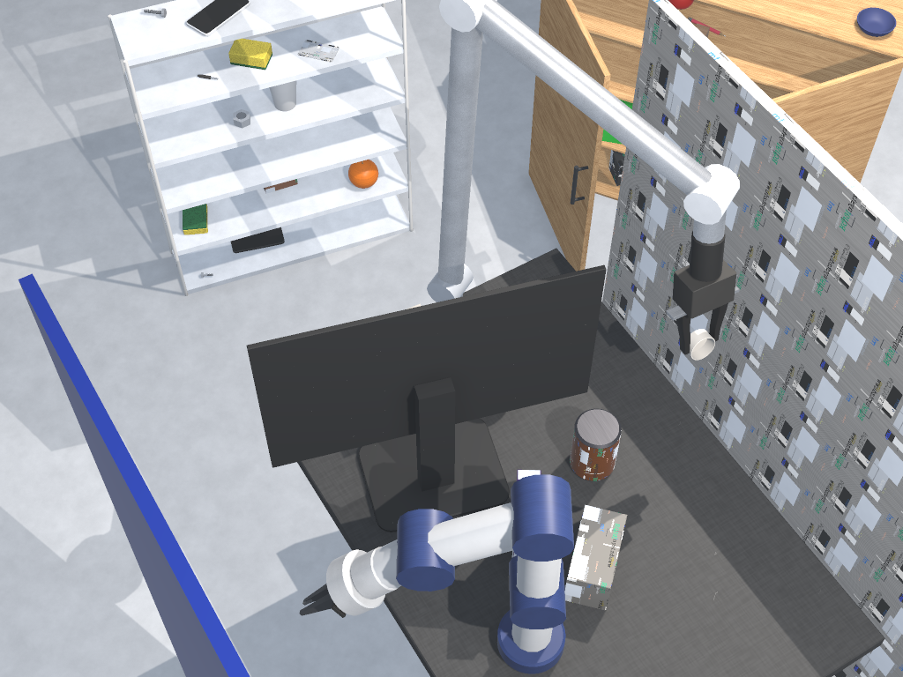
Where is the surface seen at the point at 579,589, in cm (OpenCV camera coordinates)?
(19.2, 37.6, 200.6)

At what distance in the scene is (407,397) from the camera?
196.6 cm

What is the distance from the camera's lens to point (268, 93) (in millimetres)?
3279

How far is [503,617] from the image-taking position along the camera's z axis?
200.1cm

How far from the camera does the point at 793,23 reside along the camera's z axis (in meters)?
3.051

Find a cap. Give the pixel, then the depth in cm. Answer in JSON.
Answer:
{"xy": [701, 344], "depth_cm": 202.7}

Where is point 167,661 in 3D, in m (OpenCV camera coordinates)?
(-0.627, 0.713, 2.955)

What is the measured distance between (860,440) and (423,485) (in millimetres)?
691

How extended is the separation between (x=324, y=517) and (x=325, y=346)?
4.661 feet

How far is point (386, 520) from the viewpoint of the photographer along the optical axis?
83.43 inches

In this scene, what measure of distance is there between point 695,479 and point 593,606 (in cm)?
28.8

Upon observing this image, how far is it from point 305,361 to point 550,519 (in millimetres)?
414

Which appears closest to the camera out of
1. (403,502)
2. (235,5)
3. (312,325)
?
(403,502)

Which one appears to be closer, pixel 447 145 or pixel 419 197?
pixel 447 145

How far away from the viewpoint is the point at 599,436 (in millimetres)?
2093

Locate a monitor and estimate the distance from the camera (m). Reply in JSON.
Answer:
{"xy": [429, 389], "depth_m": 1.941}

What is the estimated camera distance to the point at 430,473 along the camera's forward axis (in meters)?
2.112

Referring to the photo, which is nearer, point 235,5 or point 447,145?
point 447,145

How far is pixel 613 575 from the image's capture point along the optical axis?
1990 millimetres
